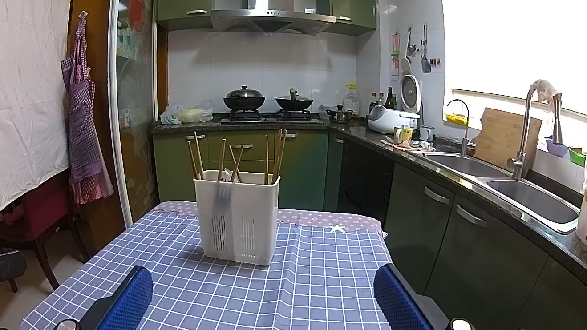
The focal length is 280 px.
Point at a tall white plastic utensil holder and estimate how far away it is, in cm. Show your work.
Position in the image: (236, 215)
Endpoints: (198, 215), (276, 219)
Apparent size = √((276 − 198)² + (219 − 215)²) = 78 px
Physical size ≈ 14.0 cm
Depth = focal length × physical size / apparent size = 280 × 14.0 / 78 = 50.3 cm
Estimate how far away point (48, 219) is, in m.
1.170
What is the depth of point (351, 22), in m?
1.769
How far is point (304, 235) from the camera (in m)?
0.596
